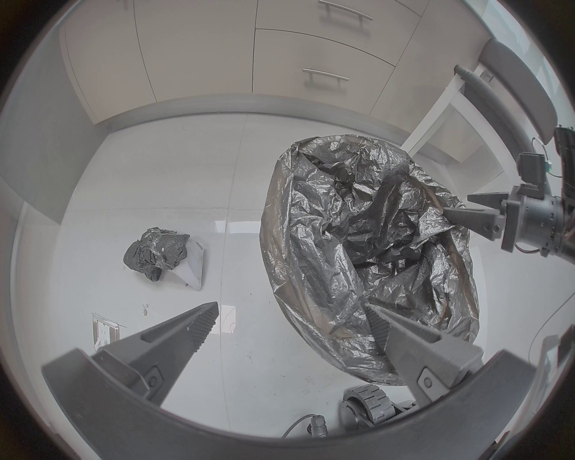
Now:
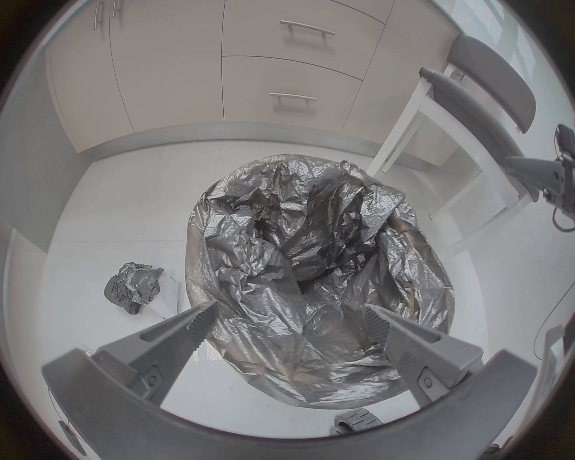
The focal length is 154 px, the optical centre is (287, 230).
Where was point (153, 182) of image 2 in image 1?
[177, 151]
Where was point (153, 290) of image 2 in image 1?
[180, 254]
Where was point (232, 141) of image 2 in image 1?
[257, 115]
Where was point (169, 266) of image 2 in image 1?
[194, 233]
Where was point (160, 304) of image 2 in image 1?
[185, 269]
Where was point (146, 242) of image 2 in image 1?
[170, 209]
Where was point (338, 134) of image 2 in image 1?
[365, 117]
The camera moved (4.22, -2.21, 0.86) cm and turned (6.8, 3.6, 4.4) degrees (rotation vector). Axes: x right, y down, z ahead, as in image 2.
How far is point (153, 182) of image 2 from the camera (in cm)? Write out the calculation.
Same point in image 1: (177, 151)
Lens distortion: too large to triangulate
Depth by eye ≈ 42.0 cm
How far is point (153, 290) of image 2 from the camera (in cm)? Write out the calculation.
Same point in image 1: (180, 254)
Lens distortion: too large to triangulate
Depth by eye ≈ 21.9 cm
